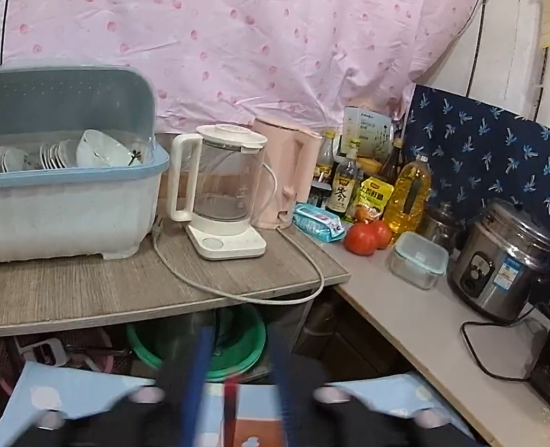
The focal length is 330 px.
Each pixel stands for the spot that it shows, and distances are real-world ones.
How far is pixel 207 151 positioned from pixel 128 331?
0.43 m

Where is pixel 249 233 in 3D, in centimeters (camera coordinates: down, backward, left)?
(2.1, -66.8, 5.2)

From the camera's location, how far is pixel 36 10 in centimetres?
41.2

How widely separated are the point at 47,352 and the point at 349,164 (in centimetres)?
96.7

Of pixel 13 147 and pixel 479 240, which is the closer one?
pixel 13 147

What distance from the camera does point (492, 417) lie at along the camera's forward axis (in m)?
0.40

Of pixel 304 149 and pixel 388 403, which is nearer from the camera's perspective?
pixel 388 403

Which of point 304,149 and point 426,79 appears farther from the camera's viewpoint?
point 426,79

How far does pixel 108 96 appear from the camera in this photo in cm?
52.1

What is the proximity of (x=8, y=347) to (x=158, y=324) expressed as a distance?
14.59 inches

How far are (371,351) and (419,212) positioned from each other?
16.67 inches

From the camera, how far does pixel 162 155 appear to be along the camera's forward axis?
1.699 ft

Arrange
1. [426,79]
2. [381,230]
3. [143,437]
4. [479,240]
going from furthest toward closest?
[426,79], [381,230], [479,240], [143,437]

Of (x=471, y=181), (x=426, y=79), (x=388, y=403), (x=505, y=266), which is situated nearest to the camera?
(x=388, y=403)

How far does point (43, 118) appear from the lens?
50.6 centimetres

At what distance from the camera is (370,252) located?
0.82 meters

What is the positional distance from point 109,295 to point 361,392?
0.42m

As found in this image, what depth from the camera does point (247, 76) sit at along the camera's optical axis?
757 millimetres

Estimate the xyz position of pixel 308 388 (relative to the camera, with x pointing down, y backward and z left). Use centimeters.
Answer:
(4.6, -8.3, -1.0)

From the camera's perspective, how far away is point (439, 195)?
110.9 cm

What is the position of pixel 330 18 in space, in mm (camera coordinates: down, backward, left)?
(-585, -801, -173)

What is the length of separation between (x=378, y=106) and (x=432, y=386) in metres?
0.92

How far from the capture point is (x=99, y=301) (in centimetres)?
42.0
